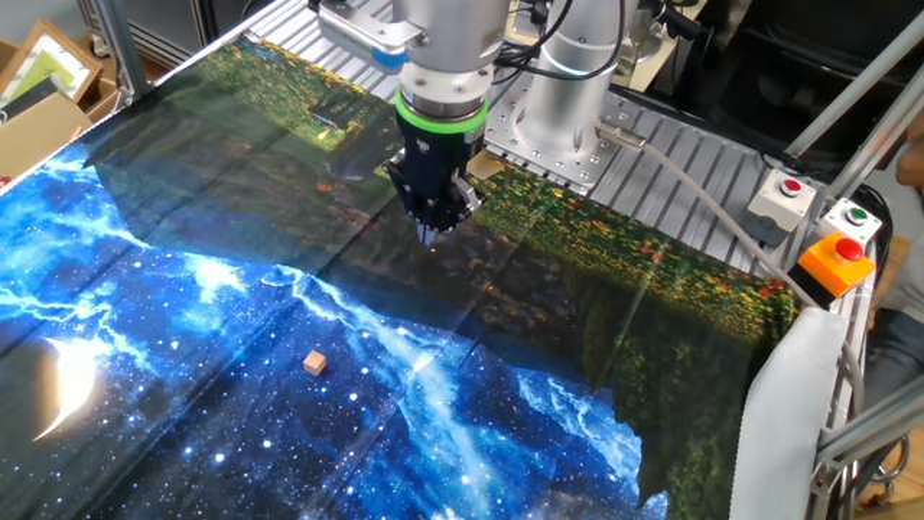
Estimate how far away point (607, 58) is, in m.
1.002
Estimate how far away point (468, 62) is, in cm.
54.2
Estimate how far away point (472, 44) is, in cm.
52.8
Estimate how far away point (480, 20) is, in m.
0.514
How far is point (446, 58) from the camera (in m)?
0.534
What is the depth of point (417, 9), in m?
0.511
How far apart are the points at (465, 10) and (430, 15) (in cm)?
2.7
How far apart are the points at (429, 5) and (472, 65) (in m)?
0.065
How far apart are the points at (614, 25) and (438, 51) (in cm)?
51.7
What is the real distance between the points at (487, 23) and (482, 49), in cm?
2.4
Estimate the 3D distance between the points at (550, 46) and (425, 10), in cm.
55.7
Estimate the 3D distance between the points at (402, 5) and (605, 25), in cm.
52.0
